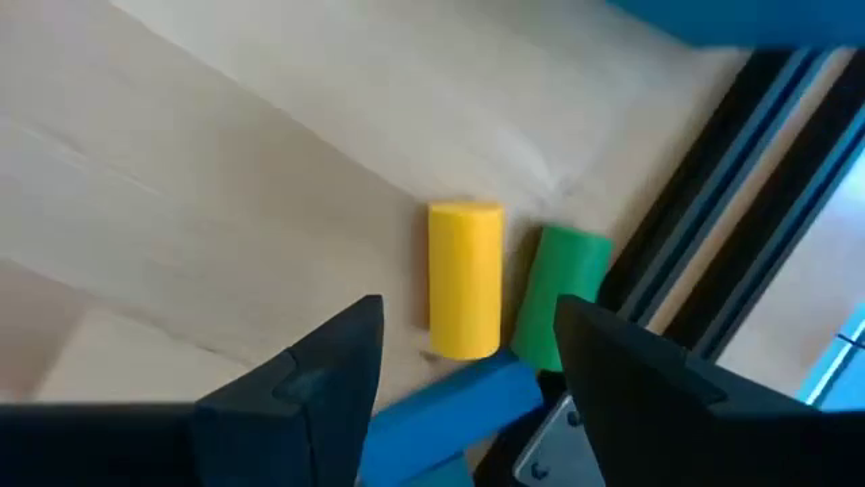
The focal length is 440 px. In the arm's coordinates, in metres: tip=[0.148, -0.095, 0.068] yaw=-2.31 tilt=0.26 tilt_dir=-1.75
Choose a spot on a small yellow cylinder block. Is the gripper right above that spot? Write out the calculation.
Small yellow cylinder block: pixel (465, 277)
Spot straight below the gripper: (410, 243)
Error right in the picture ~ 0.017 m
Error up in the picture ~ -0.009 m
Picture right, in the arm's axes = (cos(yaw), sin(yaw)) = (cos(-2.31), sin(-2.31)) = (-0.674, -0.739)
Picture up, in the arm's axes = (-sin(yaw), cos(yaw)) = (0.739, -0.674)
Move = error right * picture right + error up * picture up = 0.017 * (-0.674, -0.739) + (-0.009) * (0.739, -0.674) = (-0.018, -0.006) m
New position = tip + move = (0.148, -0.095) + (-0.018, -0.006) = (0.130, -0.101) m
Length of the move = sqrt((-0.018)**2 + (-0.006)**2) = 0.019 m
Lined up (within 0.02 m)? 0.019 < 0.02, so yes
